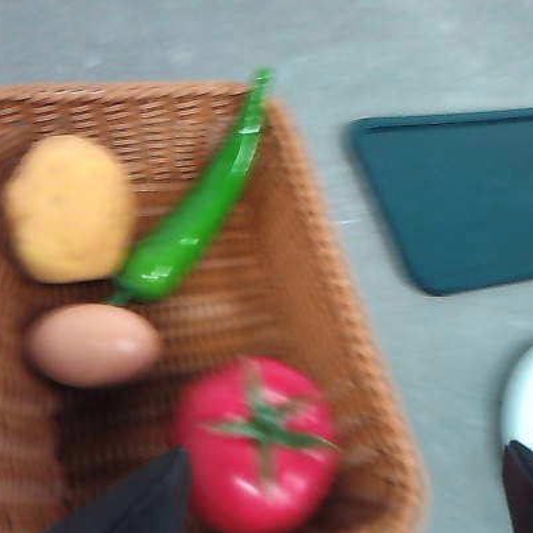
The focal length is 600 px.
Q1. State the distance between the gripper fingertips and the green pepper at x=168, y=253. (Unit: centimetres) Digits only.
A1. 24.9

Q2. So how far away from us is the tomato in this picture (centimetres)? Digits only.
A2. 27.1

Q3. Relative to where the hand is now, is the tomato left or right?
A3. left

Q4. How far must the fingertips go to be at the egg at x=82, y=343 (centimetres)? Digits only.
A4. 21.9

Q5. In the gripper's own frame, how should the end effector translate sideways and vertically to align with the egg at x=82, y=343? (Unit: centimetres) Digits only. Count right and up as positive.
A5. (-13.3, -4.5)

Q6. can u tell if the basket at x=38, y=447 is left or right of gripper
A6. left

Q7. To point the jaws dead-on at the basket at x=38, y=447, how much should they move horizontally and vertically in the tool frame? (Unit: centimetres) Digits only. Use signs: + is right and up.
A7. (-15.2, -9.2)

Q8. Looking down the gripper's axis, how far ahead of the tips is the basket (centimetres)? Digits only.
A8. 14.8

